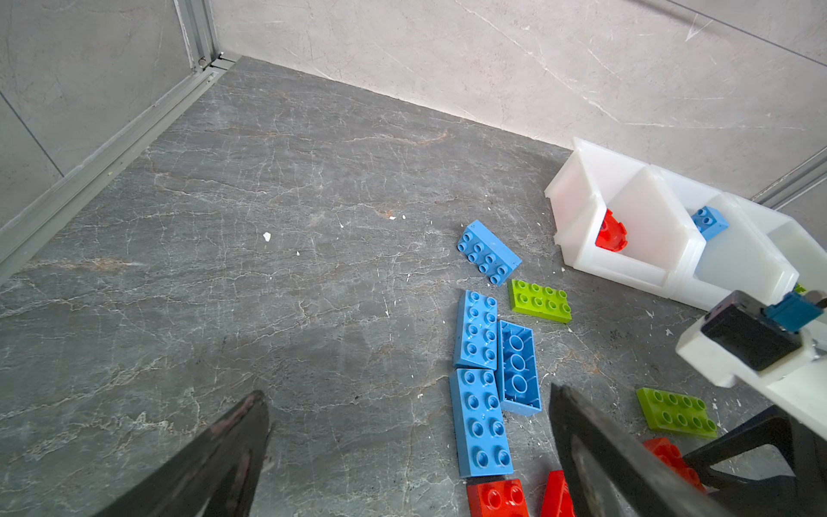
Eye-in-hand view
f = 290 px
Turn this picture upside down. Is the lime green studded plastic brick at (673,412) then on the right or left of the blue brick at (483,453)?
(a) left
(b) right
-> a
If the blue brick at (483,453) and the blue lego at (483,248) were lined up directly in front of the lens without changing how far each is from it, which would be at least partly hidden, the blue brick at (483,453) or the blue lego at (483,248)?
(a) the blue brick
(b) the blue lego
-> b
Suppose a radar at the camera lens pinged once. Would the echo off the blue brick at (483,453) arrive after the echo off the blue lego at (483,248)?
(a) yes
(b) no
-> b
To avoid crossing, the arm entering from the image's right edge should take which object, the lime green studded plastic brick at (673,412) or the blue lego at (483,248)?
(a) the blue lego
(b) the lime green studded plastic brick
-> b
